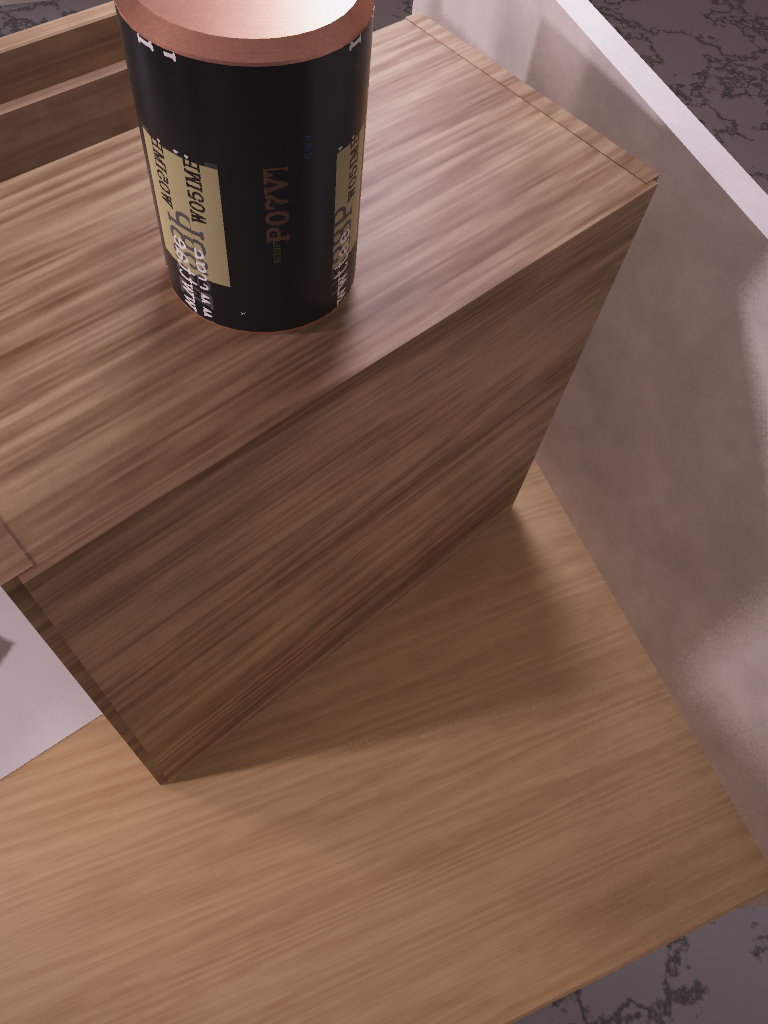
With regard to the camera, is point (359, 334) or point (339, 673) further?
point (339, 673)

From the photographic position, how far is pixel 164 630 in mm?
332

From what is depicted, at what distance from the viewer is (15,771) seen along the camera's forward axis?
497 millimetres

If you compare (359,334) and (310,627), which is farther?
(310,627)

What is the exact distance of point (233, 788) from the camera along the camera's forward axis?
19.80 inches

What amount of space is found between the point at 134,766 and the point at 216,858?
8.0 cm

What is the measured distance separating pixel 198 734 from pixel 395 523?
175 millimetres

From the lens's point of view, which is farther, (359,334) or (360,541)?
(360,541)

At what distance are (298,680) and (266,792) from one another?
0.076 metres

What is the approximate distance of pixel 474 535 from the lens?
603 mm

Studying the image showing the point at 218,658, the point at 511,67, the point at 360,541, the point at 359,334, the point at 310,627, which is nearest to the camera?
the point at 359,334

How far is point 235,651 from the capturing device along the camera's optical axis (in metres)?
0.411

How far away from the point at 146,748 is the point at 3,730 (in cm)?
14.9

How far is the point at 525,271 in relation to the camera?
1.089 feet

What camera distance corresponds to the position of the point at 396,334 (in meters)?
0.303

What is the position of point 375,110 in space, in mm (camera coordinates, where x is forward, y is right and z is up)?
(375, -4, 194)

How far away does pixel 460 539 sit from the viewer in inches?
22.87

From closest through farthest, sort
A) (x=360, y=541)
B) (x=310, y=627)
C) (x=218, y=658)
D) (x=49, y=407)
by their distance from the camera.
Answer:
(x=49, y=407) → (x=218, y=658) → (x=360, y=541) → (x=310, y=627)

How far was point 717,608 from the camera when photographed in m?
0.483

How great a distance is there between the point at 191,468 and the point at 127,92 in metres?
0.304

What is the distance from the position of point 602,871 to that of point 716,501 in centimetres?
24.6

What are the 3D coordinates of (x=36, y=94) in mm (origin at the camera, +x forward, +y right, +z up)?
(419, -188, 226)

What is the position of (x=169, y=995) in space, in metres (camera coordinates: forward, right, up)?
(0.444, -0.123, -0.276)
